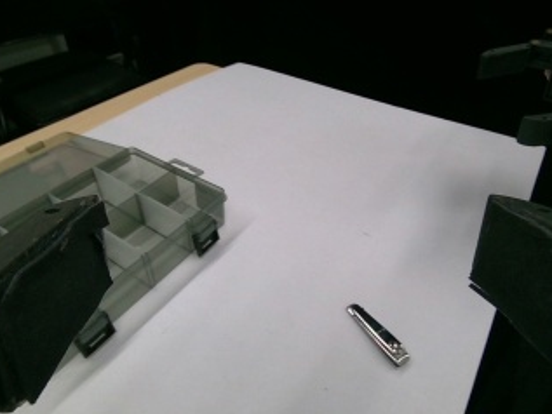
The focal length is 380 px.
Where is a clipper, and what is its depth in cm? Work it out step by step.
Location: (378, 334)
Endpoints: (349, 305), (404, 360)
Apparent size = sqrt((404 - 349)^2 + (360 - 305)^2) = 78 px
Actual size: about 5.5 cm
Depth = focal length * actual size / apparent size = 380 * 5.5 / 78 = 26.8 cm
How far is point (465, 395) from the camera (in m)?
0.25
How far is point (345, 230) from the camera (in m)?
0.37
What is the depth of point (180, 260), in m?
0.33
